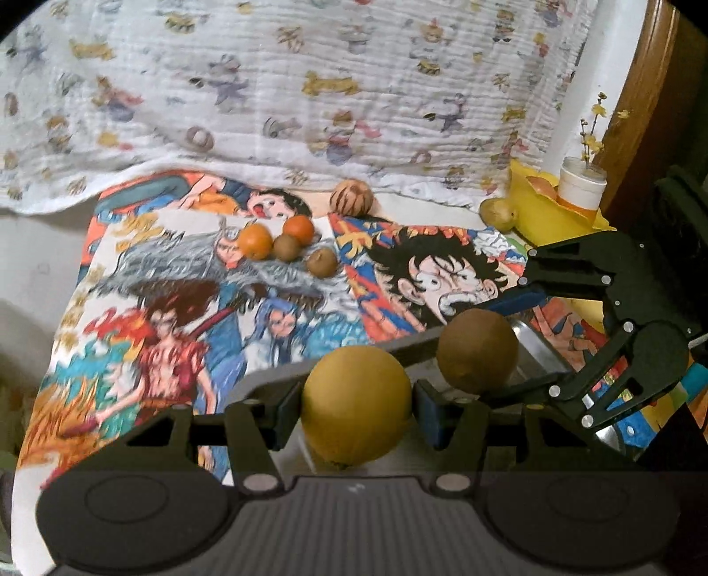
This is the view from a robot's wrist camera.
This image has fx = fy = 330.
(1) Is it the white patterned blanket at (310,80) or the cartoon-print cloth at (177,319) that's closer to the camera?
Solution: cartoon-print cloth
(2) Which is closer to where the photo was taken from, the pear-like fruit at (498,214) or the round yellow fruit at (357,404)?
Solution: round yellow fruit
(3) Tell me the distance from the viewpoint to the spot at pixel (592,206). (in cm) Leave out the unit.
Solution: 40.5
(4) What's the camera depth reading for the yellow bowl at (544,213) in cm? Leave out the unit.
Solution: 43.0
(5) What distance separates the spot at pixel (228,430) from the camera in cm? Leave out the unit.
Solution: 8.5
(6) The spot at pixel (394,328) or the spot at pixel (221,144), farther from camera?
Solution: spot at pixel (221,144)
